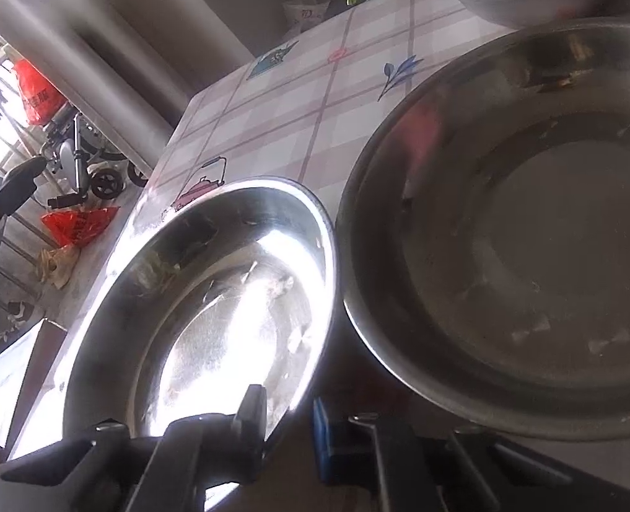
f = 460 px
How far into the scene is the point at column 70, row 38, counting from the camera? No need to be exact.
126cm.

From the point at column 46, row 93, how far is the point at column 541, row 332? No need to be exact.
218cm.

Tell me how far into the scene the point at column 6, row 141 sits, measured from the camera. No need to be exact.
209cm.

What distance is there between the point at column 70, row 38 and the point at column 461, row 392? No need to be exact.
161cm.

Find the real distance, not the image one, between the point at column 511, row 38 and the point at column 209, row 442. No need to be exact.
21cm.

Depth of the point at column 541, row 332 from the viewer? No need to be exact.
15cm.

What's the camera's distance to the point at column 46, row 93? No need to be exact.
174cm.

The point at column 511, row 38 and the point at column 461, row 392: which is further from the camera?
The point at column 511, row 38.

